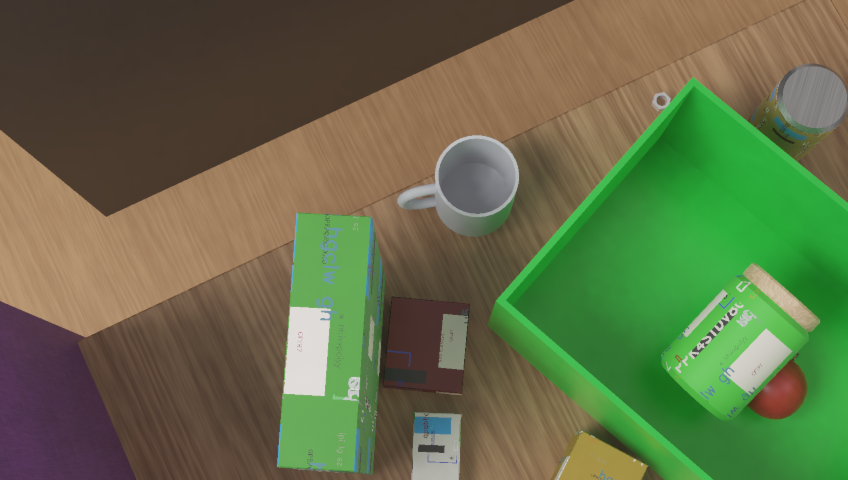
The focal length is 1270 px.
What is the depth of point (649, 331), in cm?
122.7
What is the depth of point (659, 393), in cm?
121.5
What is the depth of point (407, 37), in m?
1.789
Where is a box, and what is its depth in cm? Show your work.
Pixel: (426, 345)
Endpoints: (422, 391), (430, 300)
Span in pixels = √((430 − 422)² + (391 − 300)²) = 91 px
Physical span ≈ 8.7 cm
Distance = focal length × physical span ÷ span in pixels = 1270 × 8.7 ÷ 91 = 121.4 cm
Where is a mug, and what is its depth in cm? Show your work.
Pixel: (470, 186)
Endpoints: (445, 224), (485, 137)
Span in pixels = √((485 − 445)² + (224 − 137)²) = 96 px
Physical span ≈ 9.5 cm
Distance = focal length × physical span ÷ span in pixels = 1270 × 9.5 ÷ 96 = 125.7 cm
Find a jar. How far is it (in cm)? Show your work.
Pixel: (739, 342)
Endpoints: (690, 394), (787, 291)
Span in pixels = √((787 − 690)² + (394 − 291)²) = 141 px
Physical span ≈ 12.2 cm
Distance = focal length × physical span ÷ span in pixels = 1270 × 12.2 ÷ 141 = 109.9 cm
